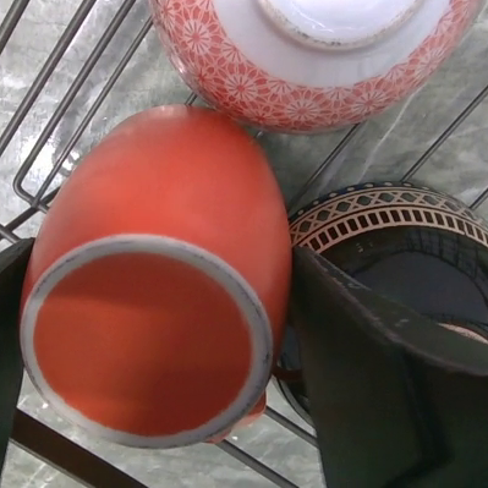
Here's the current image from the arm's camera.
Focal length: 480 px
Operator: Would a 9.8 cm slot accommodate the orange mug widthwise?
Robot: Yes.
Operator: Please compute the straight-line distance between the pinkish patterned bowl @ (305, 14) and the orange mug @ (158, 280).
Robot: 7.9 cm or so.
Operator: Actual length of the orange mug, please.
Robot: Around 10.0 cm, longest side.
